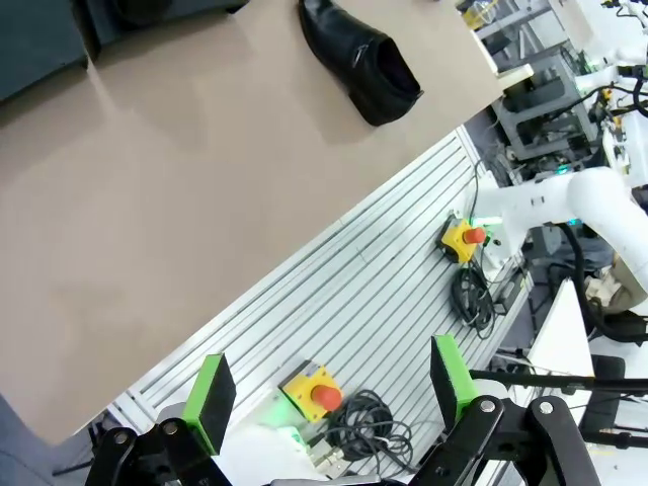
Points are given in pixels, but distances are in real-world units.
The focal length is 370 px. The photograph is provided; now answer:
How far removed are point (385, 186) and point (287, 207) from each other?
0.339m

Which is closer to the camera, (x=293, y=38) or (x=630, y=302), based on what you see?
(x=293, y=38)

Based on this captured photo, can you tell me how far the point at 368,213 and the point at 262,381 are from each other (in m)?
0.384

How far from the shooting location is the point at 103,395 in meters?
0.342

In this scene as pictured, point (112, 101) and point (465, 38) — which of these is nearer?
point (112, 101)

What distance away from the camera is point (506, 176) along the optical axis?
2.434 m

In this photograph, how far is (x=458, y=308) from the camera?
33.04 inches

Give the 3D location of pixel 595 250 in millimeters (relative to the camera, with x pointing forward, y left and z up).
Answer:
(2050, -1826, -5)

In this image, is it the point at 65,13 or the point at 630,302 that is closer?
the point at 65,13

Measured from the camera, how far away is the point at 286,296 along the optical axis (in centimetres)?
63.0

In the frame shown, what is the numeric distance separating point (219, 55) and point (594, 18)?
3543 mm

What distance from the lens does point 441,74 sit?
2.362ft

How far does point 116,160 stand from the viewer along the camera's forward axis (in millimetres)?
373

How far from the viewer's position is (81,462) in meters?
0.936

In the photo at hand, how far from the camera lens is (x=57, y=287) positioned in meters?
0.326

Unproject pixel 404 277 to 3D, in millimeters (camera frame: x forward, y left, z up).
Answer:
(784, -164, -61)

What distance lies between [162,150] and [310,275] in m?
0.348

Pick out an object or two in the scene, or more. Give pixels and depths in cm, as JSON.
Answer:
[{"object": "table", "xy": [152, 232], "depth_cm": 39.3}]
